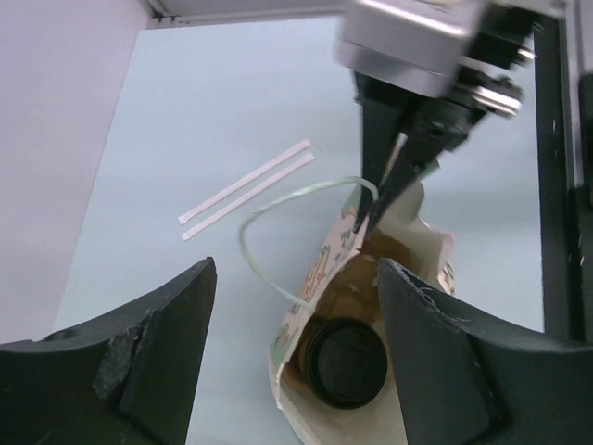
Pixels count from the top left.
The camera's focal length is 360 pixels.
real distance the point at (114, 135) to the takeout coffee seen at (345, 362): 56.7 centimeters
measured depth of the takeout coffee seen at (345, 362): 35.2 centimeters
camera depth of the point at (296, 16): 66.4 centimeters
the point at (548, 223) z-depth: 46.4 centimeters
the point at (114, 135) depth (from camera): 64.9 centimeters
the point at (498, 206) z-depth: 47.8 centimeters
